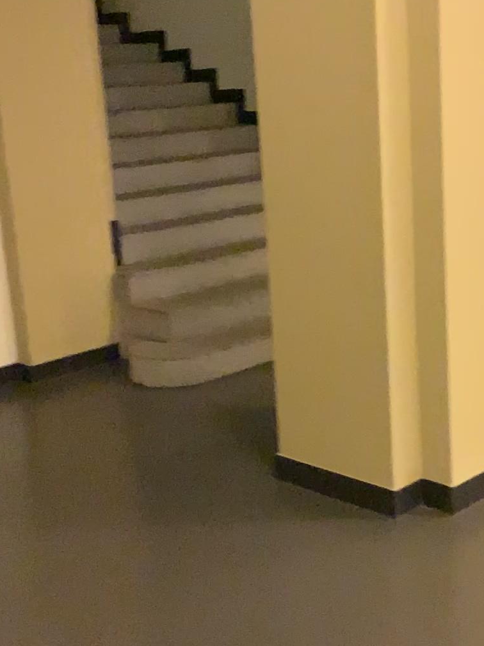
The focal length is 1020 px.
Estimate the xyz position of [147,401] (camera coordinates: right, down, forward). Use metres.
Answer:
(-0.43, 0.36, 4.73)

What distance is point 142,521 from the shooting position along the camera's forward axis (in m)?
3.42

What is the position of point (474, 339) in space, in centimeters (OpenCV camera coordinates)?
(76, 5, 332)

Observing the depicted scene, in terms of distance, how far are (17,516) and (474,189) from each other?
6.15ft

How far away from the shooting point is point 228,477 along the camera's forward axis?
147 inches

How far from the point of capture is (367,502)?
3401 millimetres

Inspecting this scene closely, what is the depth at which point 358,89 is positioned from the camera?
3080 millimetres

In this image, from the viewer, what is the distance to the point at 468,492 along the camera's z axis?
11.2ft

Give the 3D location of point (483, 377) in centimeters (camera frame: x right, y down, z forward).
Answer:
(81, 18, 338)

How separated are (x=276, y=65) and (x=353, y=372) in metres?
1.02

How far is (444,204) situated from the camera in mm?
3166

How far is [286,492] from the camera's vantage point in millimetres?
3565

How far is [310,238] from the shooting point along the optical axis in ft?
10.8

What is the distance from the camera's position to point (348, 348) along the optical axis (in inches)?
130
